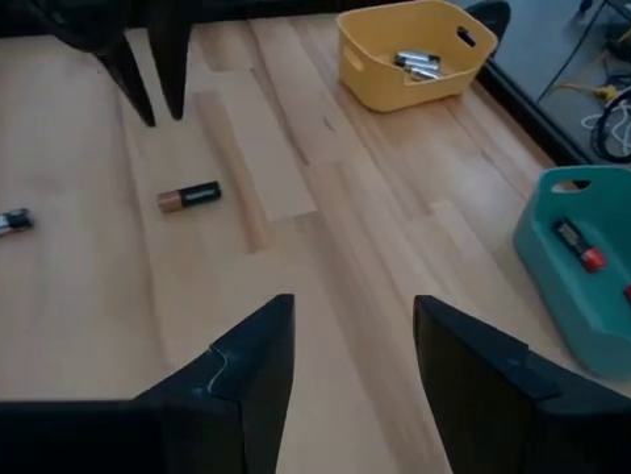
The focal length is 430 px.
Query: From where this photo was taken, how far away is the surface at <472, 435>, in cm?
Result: 7.5
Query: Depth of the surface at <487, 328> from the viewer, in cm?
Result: 8.4
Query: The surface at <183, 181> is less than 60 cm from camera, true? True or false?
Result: True
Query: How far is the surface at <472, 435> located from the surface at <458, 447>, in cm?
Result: 0.7
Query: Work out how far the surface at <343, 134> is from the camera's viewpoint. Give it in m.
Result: 0.412
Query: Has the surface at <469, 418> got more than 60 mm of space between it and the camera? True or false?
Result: True
